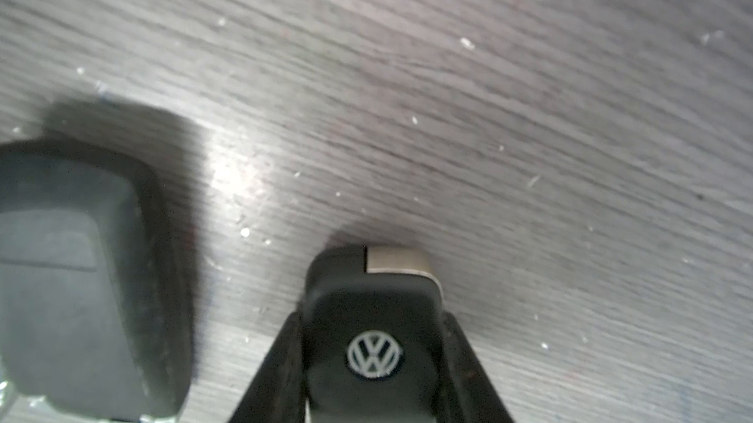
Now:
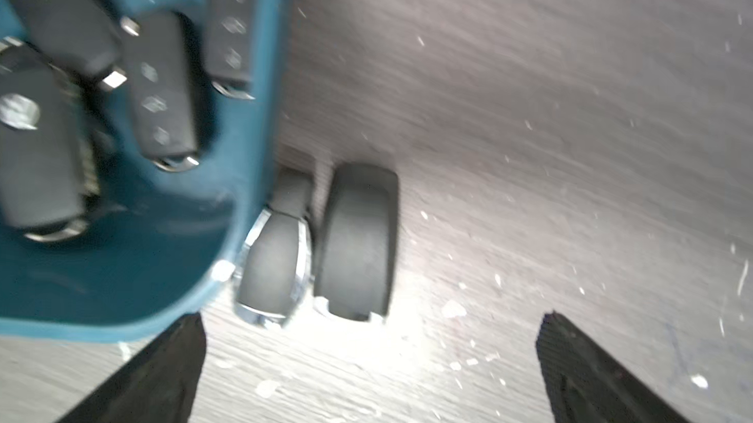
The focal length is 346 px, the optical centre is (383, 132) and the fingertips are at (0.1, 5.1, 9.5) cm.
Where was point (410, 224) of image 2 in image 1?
[220, 249]
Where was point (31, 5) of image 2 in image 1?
out of view
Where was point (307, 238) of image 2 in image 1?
out of view
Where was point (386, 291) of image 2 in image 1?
[151, 367]
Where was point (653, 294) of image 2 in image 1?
[670, 345]
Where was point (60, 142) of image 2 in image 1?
out of view
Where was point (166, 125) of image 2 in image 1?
out of view
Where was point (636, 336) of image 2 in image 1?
[625, 402]
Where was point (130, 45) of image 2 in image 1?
out of view
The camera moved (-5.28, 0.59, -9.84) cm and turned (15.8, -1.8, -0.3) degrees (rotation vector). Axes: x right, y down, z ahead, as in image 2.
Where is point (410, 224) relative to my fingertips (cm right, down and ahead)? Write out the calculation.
In image 1: (220, 249)
Lens distortion: small
With the camera's turn undone = (220, 249) rotated by (-15.8, 1.8, 0.3) degrees = (209, 366)
Shift in x = 209 - 410 = -201 px
Pixels from centre = 209 - 383 = -174 px
Depth = (focal length * move right - pixels from centre * move ahead) / shift = (346 * (-5.28) - (-174) * (-9.84)) / (-201) = (-1826.88 - 1712.16) / (-201) = -3539.04 / (-201) = 17.6 cm
Right of the camera ~ 1.4 cm
Down from the camera ~ 4.4 cm
Offset = (right, down, depth) - fingertips = (1.4, 4.4, 17.6) - (0.1, 5.1, 9.5) = (1.3, -0.7, 8.1) cm
If I closed now, would that point be between the fingertips? no
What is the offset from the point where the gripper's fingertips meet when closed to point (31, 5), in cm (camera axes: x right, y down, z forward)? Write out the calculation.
In image 1: out of view, so can't triangulate
Estimated depth ~ 14.8 cm
Right of the camera ~ -15.1 cm
Down from the camera ~ -5.1 cm
Offset = (right, down, depth) - fingertips = (-15.1, -5.1, 14.8) - (0.1, 5.1, 9.5) = (-15.2, -10.2, 5.3) cm
If I closed now, would that point be between the fingertips? no
